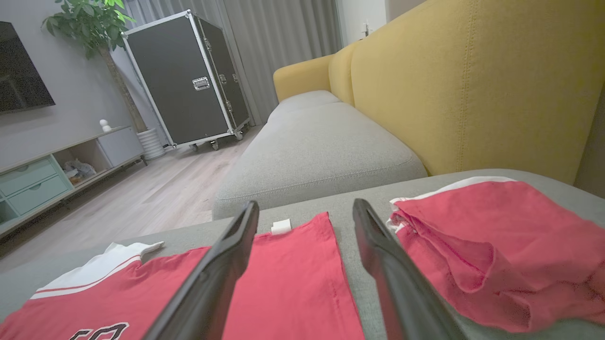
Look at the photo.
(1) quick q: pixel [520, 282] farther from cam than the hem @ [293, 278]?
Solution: No.
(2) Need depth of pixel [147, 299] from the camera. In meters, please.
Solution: I'd estimate 0.251 m.
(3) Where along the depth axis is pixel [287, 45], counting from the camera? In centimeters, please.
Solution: Depth: 315.6 cm.
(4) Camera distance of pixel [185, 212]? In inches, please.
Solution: 53.5 in from the camera.
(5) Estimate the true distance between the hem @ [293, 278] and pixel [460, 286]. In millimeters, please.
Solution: Roughly 143 mm in a straight line.
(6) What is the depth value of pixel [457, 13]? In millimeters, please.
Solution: Looks like 412 mm.
